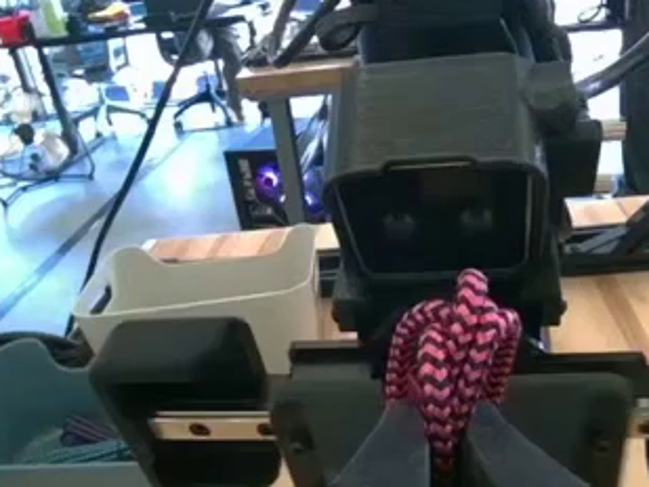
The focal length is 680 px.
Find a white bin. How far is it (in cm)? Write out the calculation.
Pixel: (171, 282)
Opposite edges: (78, 299), (316, 299)
Size in the image = 316 - 78 = 238 px
True size: about 20.4 cm
Distance from the camera = focal length * true size / size in the image = 680 * 20.4 / 238 = 58.3 cm
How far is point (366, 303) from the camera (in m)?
0.197
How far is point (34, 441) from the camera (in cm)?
51.6
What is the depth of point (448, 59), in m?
0.179
